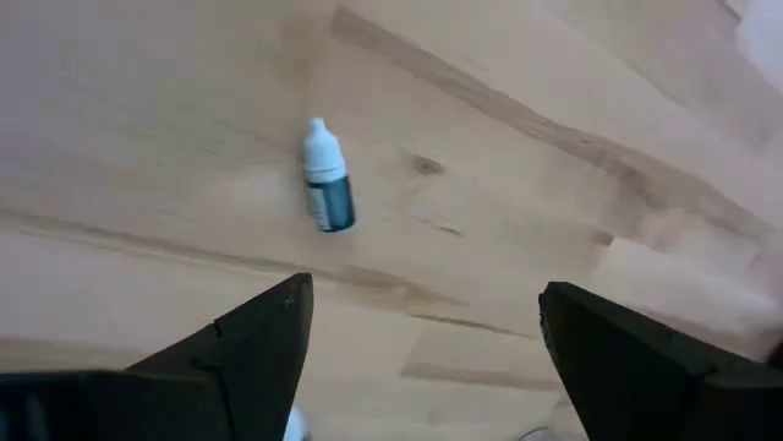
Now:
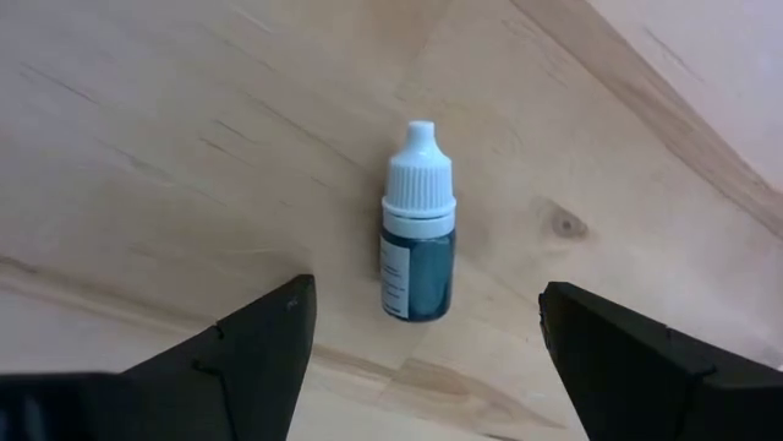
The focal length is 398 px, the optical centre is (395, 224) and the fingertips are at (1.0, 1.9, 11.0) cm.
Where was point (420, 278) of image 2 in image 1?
[333, 205]
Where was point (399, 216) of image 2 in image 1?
[312, 171]
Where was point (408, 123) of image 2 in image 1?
[308, 118]
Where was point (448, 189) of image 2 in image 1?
[338, 153]
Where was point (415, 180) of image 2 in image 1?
[318, 151]
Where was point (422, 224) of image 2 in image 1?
[327, 174]
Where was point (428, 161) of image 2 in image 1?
[323, 140]
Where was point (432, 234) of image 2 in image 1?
[333, 178]
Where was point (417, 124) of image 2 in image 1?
[314, 120]
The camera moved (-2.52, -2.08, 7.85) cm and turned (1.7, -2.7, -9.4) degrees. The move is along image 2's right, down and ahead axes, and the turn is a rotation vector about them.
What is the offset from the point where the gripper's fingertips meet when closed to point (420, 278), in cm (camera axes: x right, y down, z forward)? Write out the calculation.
Same point in image 1: (333, 205)
Lens distortion: small
Without the rotation = (333, 205) rotated by (-1.7, 2.7, 9.4) degrees = (355, 209)
Parallax in y = 209 − 278 = -69 px
Pixels from centre = 209 − 224 = -15 px
Depth = (focal length × move down − pixels from centre × move ahead) ÷ parallax = (398 × (-2.08) − (-15) × 7.85) ÷ (-69) = (-827.84 − (-117.75)) ÷ (-69) = -710.09 ÷ (-69) = 10.3 cm
Right of the camera = (x − centre x) × depth ÷ focal length = (420 − 395) × 10.3 ÷ 398 = 0.6 cm
Down from the camera = (y − centre y) × depth ÷ focal length = (278 − 224) × 10.3 ÷ 398 = 1.4 cm
Offset = (right, down, depth) − fingertips = (0.6, 1.4, 10.3) − (1.0, 1.9, 11.0) = (-0.4, -0.5, -0.7) cm
Between the fingers? yes
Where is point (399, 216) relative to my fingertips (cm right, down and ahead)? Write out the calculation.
Same point in image 1: (312, 171)
Lens distortion: small
Without the rotation = (312, 171) rotated by (-1.7, 2.7, 9.4) degrees = (340, 172)
Parallax in x = 340 − 399 = -59 px
Pixels from centre = 340 − 395 = -55 px
Depth = (focal length × move right − pixels from centre × move ahead) ÷ parallax = (398 × (-2.52) − (-55) × 7.85) ÷ (-59) = (-1002.96 − (-431.75)) ÷ (-59) = -571.21 ÷ (-59) = 9.7 cm
Right of the camera = (x − centre x) × depth ÷ focal length = (399 − 395) × 9.7 ÷ 398 = 0.1 cm
Down from the camera = (y − centre y) × depth ÷ focal length = (216 − 224) × 9.7 ÷ 398 = -0.2 cm
Offset = (right, down, depth) − fingertips = (0.1, -0.2, 9.7) − (1.0, 1.9, 11.0) = (-0.9, -2.1, -1.3) cm
Between the fingers? no
